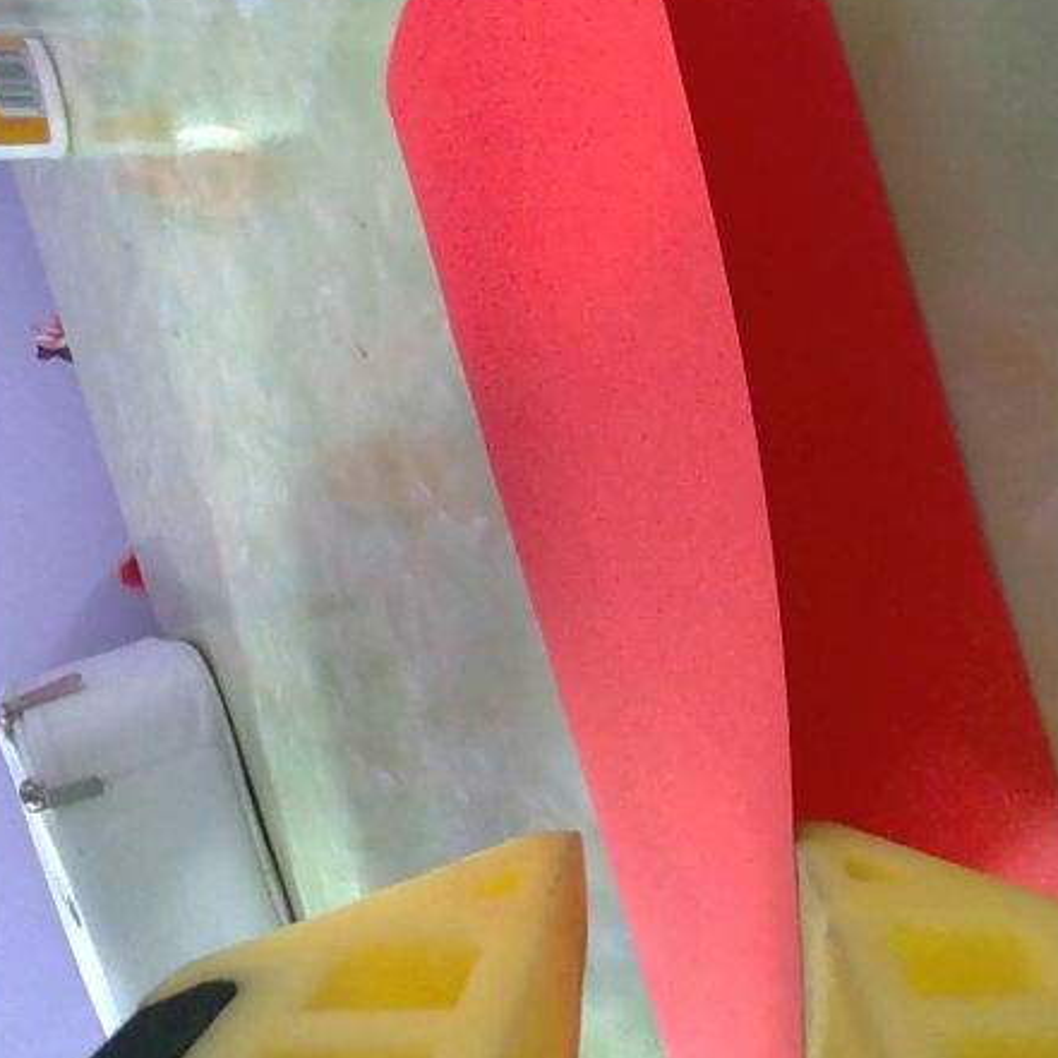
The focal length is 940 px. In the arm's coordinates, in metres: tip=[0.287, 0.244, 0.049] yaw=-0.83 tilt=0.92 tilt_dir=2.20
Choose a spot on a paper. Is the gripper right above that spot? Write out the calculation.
Paper: pixel (610, 404)
Spot straight below the gripper: (849, 772)
Gap right in the picture ≈ -0.051 m
Gap up in the picture ≈ 0.033 m
Picture right, in the arm's axes = (cos(yaw), sin(yaw)) = (cos(-0.83), sin(-0.83)) = (0.675, -0.738)
Picture up, in the arm's axes = (-sin(yaw), cos(yaw)) = (0.738, 0.675)
Move = gap right × picture right + gap up × picture up = -0.051 × (0.675, -0.738) + 0.033 × (0.738, 0.675) = (-0.010, 0.060) m
New position = tip + move = (0.287, 0.244) + (-0.010, 0.060) = (0.277, 0.304) m
Length of the move = √((-0.010)² + 0.060²) = 0.061 m
Lined up (within 0.02 m)? 0.061 ≥ 0.02, so no
